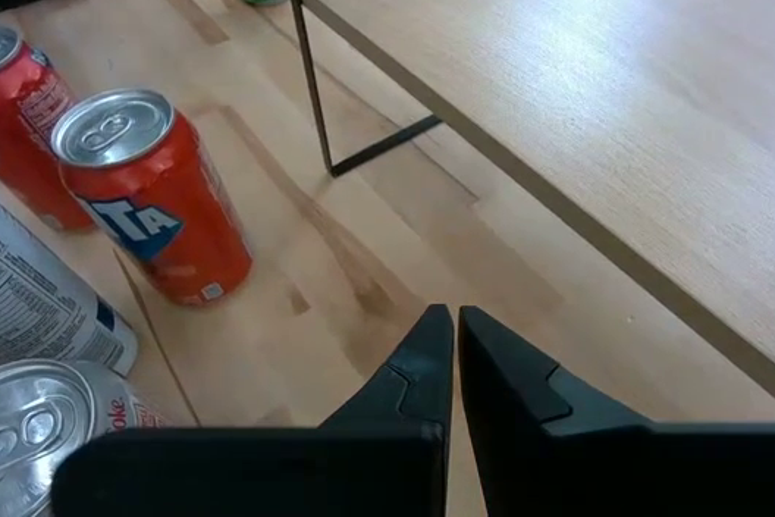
**Question:** Lateral offset, tool tip to the silver can at pixel 37,406 (millimetres)?
**Answer:** 129 left

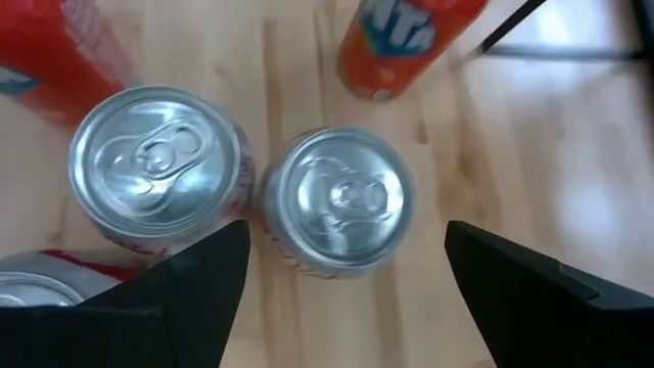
**Question:** Lateral offset, tool tip to the silver can at pixel 161,164 (millimetres)?
**Answer:** 67 left

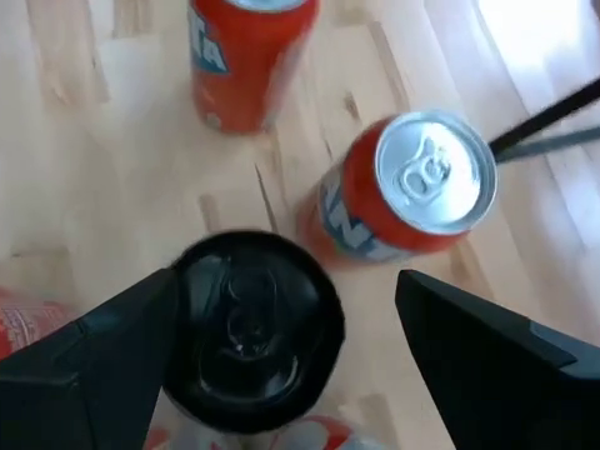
**Question:** Lateral offset, tool tip to the red can at pixel 249,33 (millimetres)?
**Answer:** 15 left

